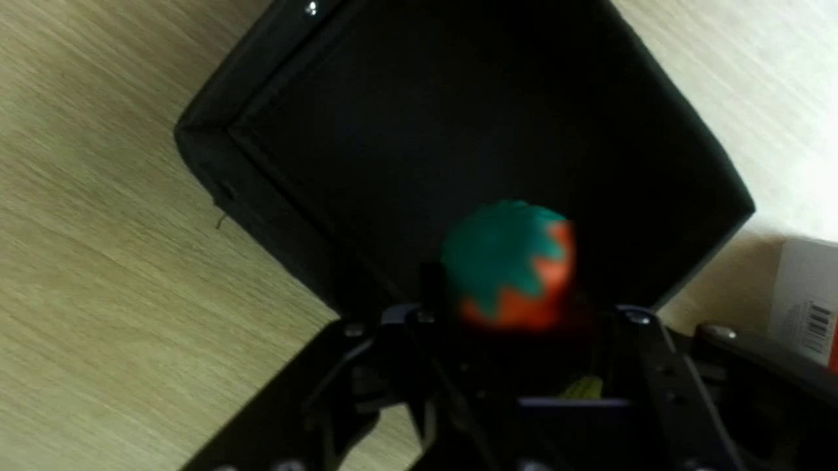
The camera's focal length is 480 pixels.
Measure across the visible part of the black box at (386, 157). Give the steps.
Real span ≈ 17.8 cm
Edge pixels: (184, 157), (727, 157)
Apparent span = 727 - 184 = 543 px
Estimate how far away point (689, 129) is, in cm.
16.3
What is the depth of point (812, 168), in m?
0.250
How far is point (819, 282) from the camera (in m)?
0.233
